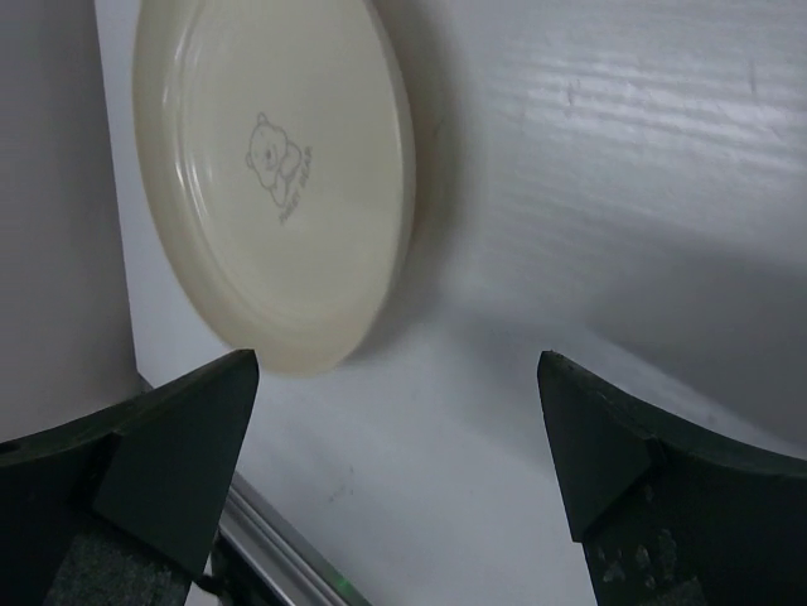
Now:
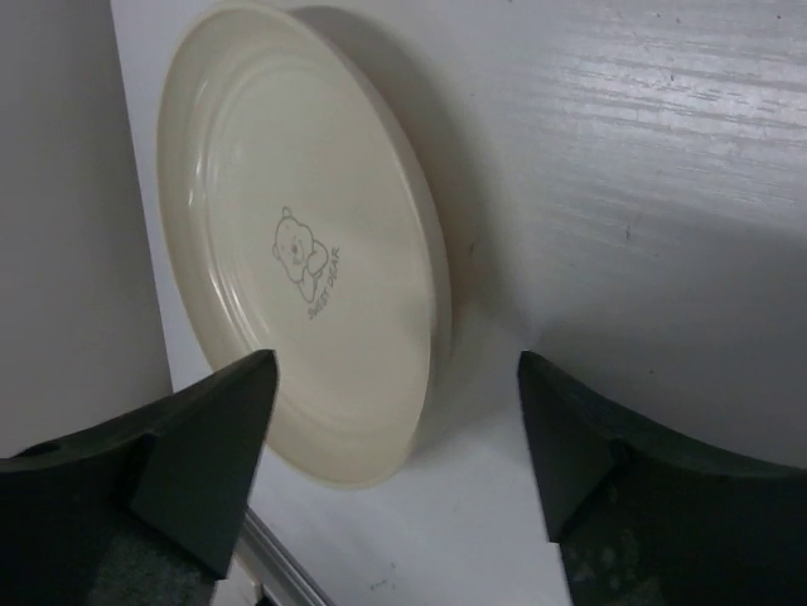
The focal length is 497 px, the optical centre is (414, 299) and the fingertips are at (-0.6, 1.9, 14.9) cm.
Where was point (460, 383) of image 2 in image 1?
[416, 271]
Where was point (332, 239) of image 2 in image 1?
[306, 141]
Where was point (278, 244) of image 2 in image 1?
[251, 152]
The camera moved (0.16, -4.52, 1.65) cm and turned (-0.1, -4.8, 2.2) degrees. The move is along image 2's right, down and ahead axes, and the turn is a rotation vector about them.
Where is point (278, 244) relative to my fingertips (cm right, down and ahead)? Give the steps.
Match in image 1: (251, 152)
Lens distortion: small
Corrected for the turn = (251, 152) rotated by (0.1, 4.8, -2.2) degrees = (291, 160)
Disparity in y = 160 − 244 = -84 px
Pixels from centre = 160 − 299 = -139 px
Depth = (focal length × move down − pixels from centre × move ahead) / disparity = (497 × (-4.52) − (-139) × 1.65) / (-84) = (-2246.44 − (-229.35)) / (-84) = -2017.09 / (-84) = 24.0 cm
Right of the camera = (x − centre x) × depth / focal length = (278 − 414) × 24.0 / 497 = -6.6 cm
Down from the camera = (y − centre y) × depth / focal length = (244 − 299) × 24.0 / 497 = -2.7 cm
From the fingertips = (right, down, depth) − fingertips = (-6.6, -2.7, 24.0) − (-0.6, 1.9, 14.9) = (-6.0, -4.6, 9.1) cm
If I closed now, would that point be between the fingertips? no
